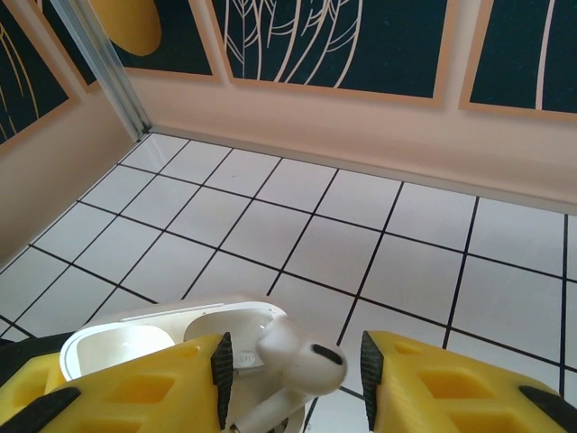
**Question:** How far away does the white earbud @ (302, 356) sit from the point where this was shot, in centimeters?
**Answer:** About 9.4 centimeters

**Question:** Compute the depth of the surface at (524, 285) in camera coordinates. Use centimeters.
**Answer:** About 38.5 centimeters

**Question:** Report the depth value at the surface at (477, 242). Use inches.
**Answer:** About 16.9 inches

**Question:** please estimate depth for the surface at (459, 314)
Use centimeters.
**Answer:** About 37.7 centimeters

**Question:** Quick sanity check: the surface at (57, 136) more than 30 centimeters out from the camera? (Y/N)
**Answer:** Y

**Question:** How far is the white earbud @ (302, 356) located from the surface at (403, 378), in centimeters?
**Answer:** About 3.5 centimeters

